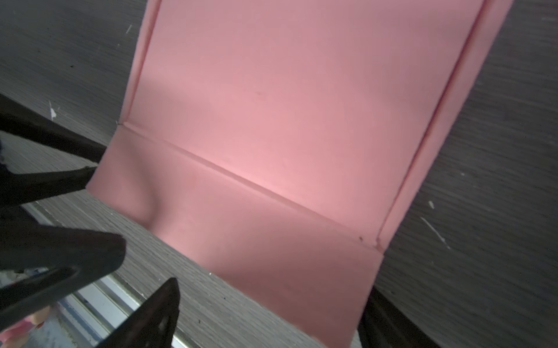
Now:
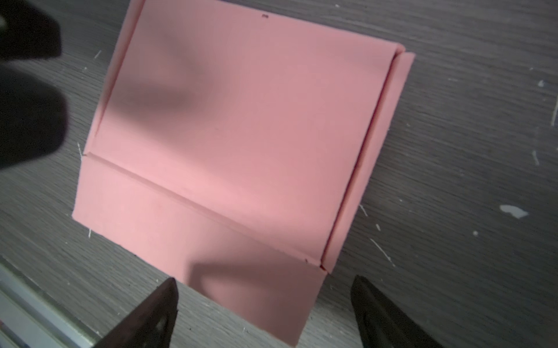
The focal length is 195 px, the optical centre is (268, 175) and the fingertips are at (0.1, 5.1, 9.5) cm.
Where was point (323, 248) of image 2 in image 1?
[379, 228]
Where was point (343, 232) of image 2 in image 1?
[401, 210]
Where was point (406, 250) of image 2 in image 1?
[465, 231]
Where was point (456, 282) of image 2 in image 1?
[530, 271]
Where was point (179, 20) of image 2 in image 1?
out of view
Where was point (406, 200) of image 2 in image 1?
[470, 174]
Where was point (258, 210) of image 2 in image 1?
[305, 184]
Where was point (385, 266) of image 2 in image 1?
[438, 248]
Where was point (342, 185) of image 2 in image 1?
[407, 156]
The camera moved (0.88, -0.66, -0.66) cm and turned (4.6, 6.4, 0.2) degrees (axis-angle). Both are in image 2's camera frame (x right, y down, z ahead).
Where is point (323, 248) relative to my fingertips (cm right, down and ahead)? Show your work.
In image 1: (379, 228)
Lens distortion: small
With the camera's turn undone = (379, 228) rotated by (-4.6, -6.4, -0.2) degrees = (354, 241)
Disparity in x = 354 - 323 = 31 px
Pixels from centre = 354 - 268 = 86 px
Depth = (focal length * move right - pixels from centre * move ahead) / disparity = (195 * 0.88 - 86 * (-0.66)) / 31 = (171.6 - (-56.76)) / 31 = 228.36 / 31 = 7.4 cm
Right of the camera ≈ 2.1 cm
Down from the camera ≈ 2.6 cm
Offset = (right, down, depth) - fingertips = (2.1, 2.6, 7.4) - (0.1, 5.1, 9.5) = (2.0, -2.5, -2.1) cm
Between the fingers? no
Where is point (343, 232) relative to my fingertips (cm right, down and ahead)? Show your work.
In image 1: (401, 210)
Lens distortion: small
With the camera's turn undone = (401, 210) rotated by (-4.6, -6.4, -0.2) degrees = (373, 223)
Disparity in x = 373 - 343 = 30 px
Pixels from centre = 373 - 268 = 105 px
Depth = (focal length * move right - pixels from centre * move ahead) / disparity = (195 * 0.88 - 105 * (-0.66)) / 30 = (171.6 - (-69.3)) / 30 = 240.9 / 30 = 8.0 cm
Right of the camera = (x - centre x) * depth / focal length = (343 - 268) * 8.0 / 195 = 3.1 cm
Down from the camera = (y - centre y) * depth / focal length = (232 - 175) * 8.0 / 195 = 2.3 cm
Offset = (right, down, depth) - fingertips = (3.1, 2.3, 8.0) - (0.1, 5.1, 9.5) = (3.0, -2.8, -1.5) cm
Between the fingers? no
